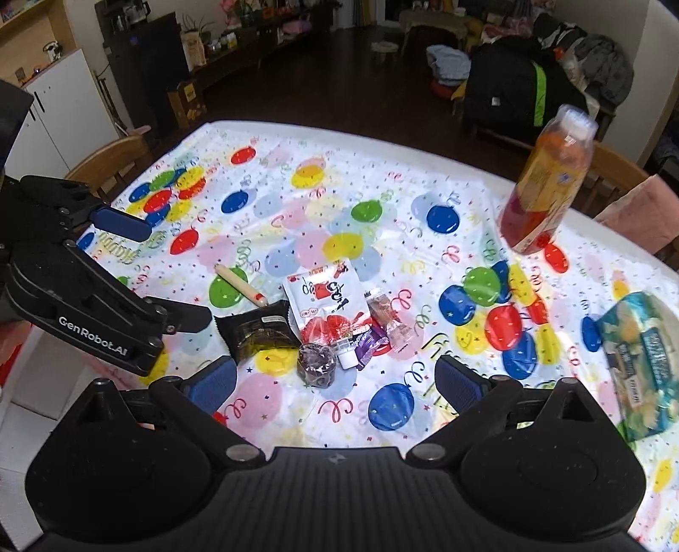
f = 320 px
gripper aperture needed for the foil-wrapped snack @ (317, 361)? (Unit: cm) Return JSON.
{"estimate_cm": 3.3}

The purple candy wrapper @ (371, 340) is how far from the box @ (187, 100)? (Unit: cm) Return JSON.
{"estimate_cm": 231.9}

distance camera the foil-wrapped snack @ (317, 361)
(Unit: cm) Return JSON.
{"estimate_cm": 26.1}

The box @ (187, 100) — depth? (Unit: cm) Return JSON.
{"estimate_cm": 181.6}

